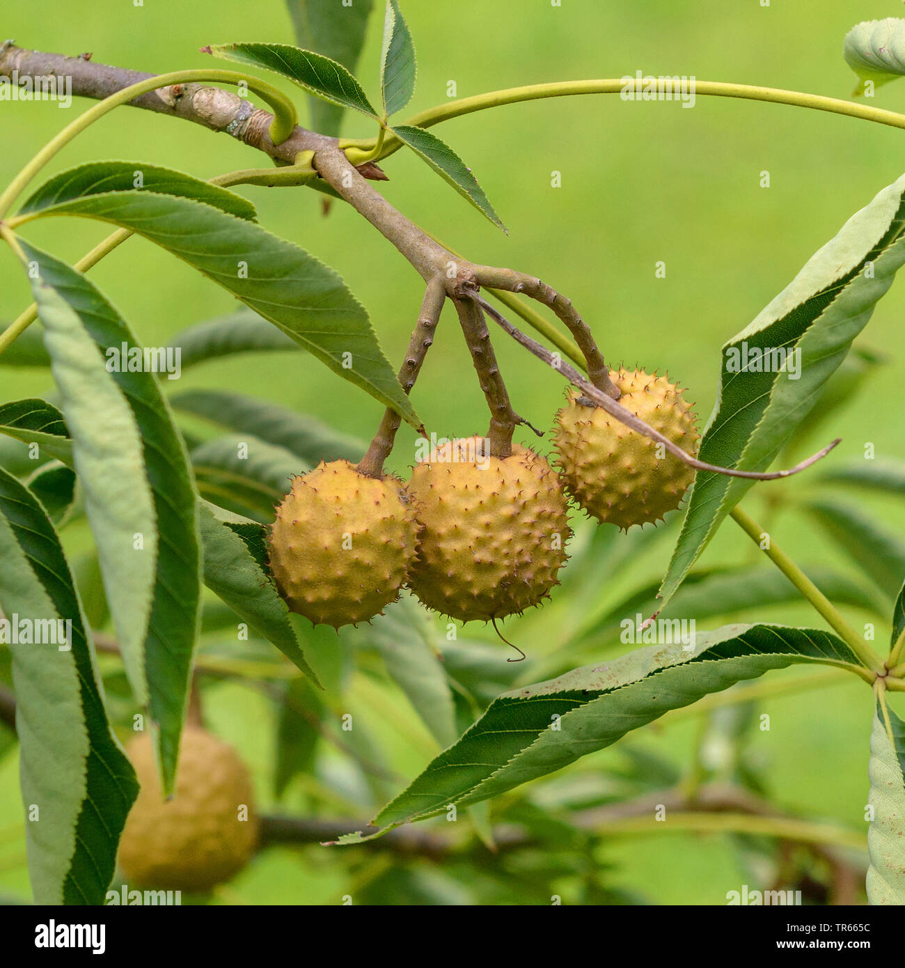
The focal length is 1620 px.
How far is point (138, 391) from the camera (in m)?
0.318
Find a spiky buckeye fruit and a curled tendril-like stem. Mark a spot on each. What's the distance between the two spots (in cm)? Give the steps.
Spiky buckeye fruit: pixel (486, 531), depth ≈ 37.9 cm
Curled tendril-like stem: pixel (628, 414), depth ≈ 34.6 cm
Offset in the image plane ≈ 3.9 cm
Depth offset = 37.9 − 34.6 = 3.3 cm
Total distance = √(offset in the image plane² + depth offset²) = √(3.9² + 3.3²) = 5.1 cm
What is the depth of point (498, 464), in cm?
38.9
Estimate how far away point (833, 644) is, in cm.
40.7
